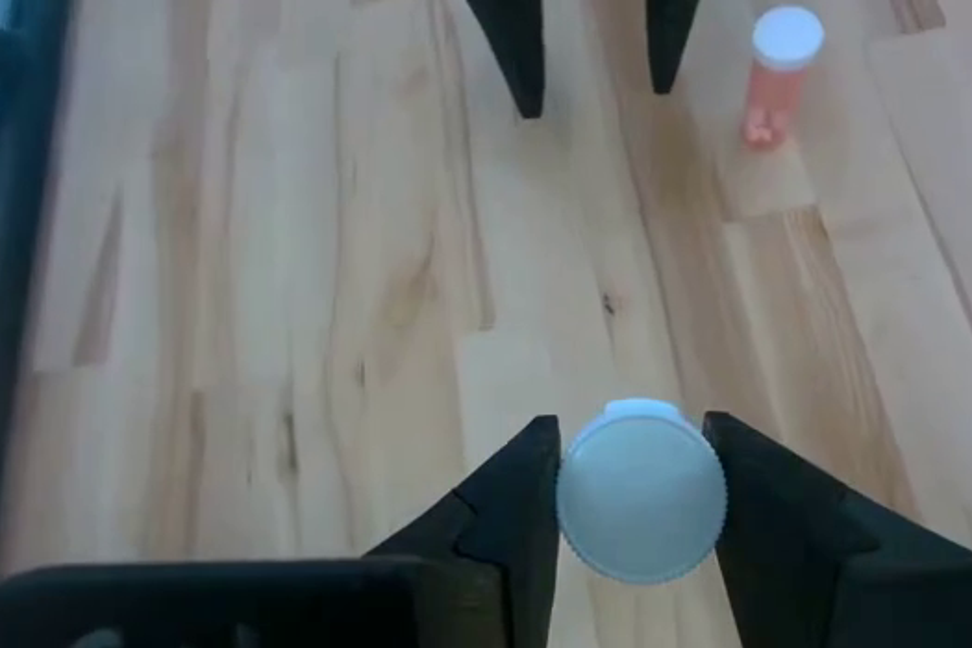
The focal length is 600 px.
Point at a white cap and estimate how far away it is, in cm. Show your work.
Location: (643, 491)
Endpoints: (578, 432), (704, 557)
Size in pixels = √((704 - 578)² + (557 - 432)²) = 177 px
Real size ≈ 2.7 cm
Depth = focal length × real size / size in pixels = 600 × 2.7 / 177 = 9.2 cm
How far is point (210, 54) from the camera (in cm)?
32.2
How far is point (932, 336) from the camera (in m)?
0.239
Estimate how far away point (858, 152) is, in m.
0.263
